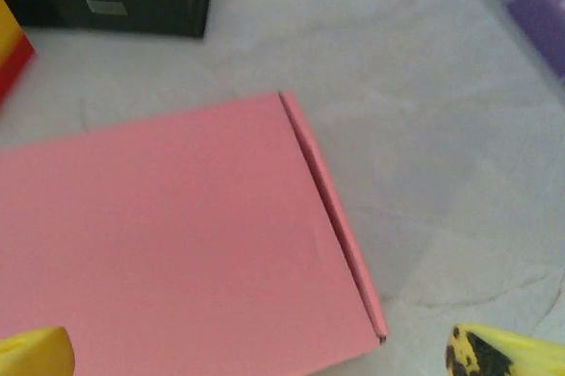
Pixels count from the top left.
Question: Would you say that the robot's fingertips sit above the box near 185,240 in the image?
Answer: no

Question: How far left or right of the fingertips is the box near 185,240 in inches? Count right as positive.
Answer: -1.2

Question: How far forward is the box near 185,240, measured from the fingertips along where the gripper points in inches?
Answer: 2.7

